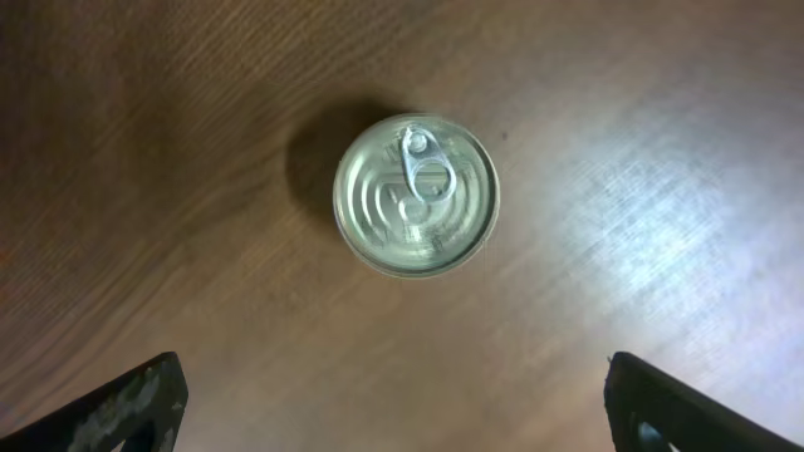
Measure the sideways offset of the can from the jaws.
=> 8 mm right.
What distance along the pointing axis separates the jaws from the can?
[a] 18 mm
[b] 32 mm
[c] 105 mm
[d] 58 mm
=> c
